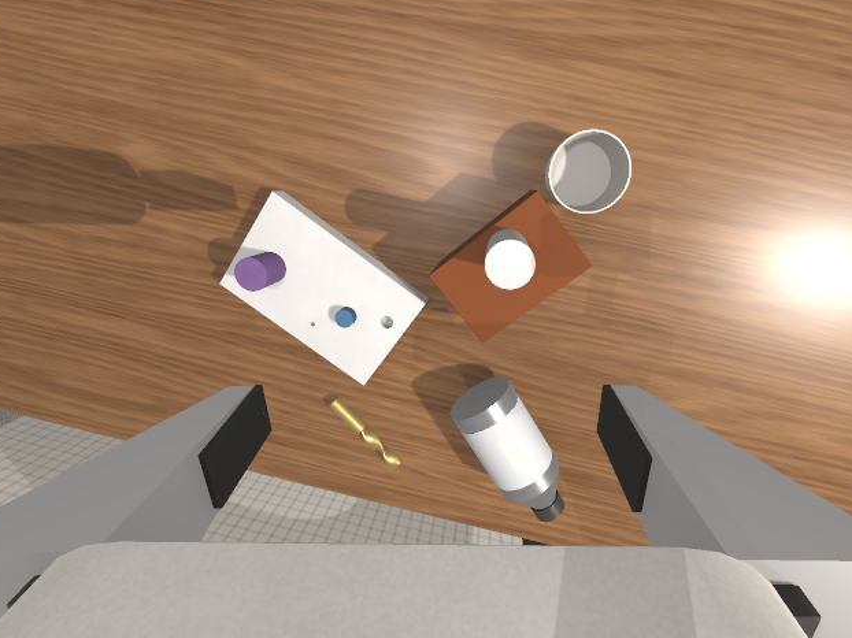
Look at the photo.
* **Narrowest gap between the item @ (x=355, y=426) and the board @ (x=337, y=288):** 0.04 metres
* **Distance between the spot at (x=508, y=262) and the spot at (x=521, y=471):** 0.20 metres
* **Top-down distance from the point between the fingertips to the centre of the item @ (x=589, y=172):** 0.11 metres
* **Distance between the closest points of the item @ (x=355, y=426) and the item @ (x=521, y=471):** 0.09 metres
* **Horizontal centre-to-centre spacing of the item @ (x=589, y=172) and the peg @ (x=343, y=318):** 0.23 metres
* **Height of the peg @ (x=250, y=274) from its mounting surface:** 0.03 metres
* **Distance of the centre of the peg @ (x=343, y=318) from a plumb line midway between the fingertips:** 0.12 metres
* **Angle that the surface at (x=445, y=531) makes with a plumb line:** 0 degrees
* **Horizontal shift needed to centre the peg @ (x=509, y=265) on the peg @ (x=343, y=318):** 0.15 metres
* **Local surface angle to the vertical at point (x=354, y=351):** 90 degrees
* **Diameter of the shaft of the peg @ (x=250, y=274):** 0.03 metres
